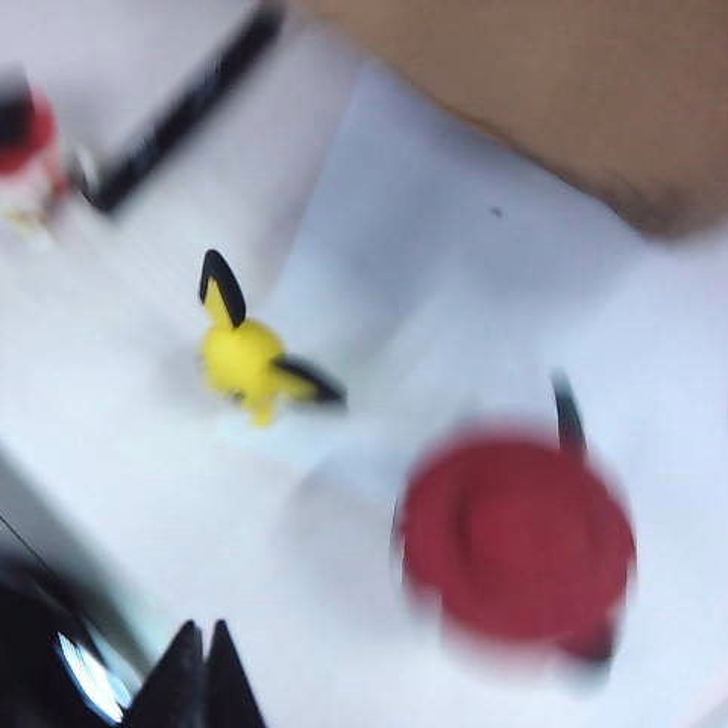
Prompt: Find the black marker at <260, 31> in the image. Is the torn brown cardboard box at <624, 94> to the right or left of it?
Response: right

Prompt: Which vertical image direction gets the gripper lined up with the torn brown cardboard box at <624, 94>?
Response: up

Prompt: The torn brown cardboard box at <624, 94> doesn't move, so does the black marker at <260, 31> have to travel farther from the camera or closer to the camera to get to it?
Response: closer

